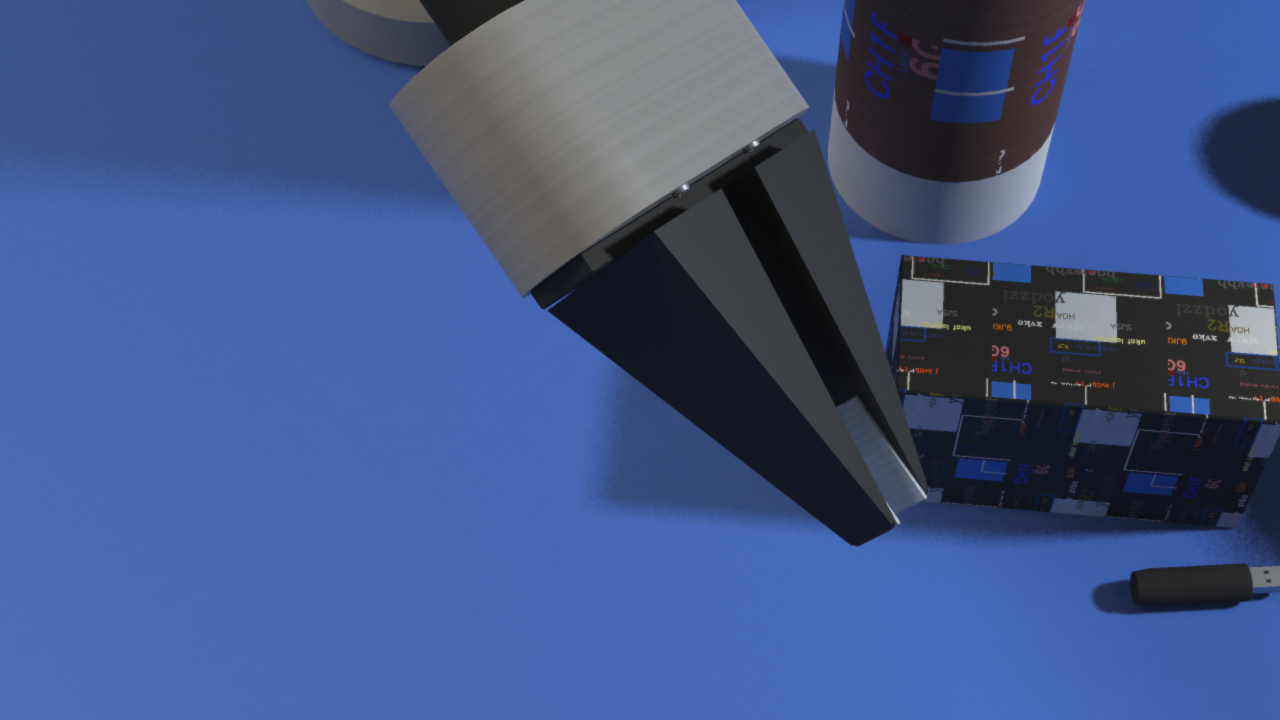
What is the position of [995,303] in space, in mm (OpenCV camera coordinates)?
(125, -20, 746)

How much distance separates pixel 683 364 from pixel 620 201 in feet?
0.170

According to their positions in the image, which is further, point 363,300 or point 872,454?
point 363,300

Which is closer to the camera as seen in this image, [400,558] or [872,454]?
[872,454]

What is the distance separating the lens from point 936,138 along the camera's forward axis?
0.798 meters

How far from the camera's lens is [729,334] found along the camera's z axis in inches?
21.34

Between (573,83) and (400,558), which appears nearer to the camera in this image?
(573,83)

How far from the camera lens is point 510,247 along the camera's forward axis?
0.538 metres

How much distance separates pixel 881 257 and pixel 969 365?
0.412 ft

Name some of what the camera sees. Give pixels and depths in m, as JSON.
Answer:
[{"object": "plug", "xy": [1202, 584], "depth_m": 0.752}]

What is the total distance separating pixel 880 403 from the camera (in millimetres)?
573

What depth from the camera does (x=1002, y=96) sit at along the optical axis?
77.9 centimetres

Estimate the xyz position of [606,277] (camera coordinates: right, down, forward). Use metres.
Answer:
(-0.009, -0.021, 0.547)

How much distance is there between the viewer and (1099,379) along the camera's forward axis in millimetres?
728

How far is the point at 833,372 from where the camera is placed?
0.577m

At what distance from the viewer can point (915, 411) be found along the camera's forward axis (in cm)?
73.5

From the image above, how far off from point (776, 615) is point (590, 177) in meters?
0.277

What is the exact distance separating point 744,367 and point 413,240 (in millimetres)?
332
